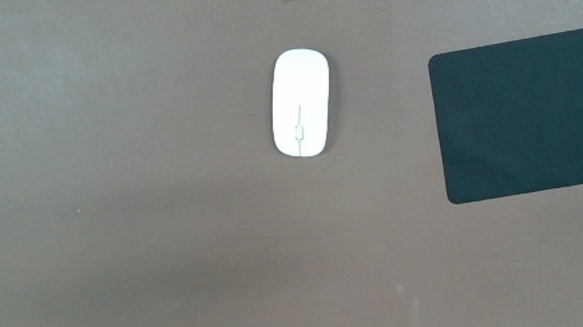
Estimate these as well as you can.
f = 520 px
Input: What's the span of the mouse along its longest direction in mm?
Output: 113 millimeters
Input: Depth of the mouse from the viewer in mm?
Output: 540 millimeters
Input: Set the gripper width for the mouse: how wide is it in mm?
Output: 57 millimeters
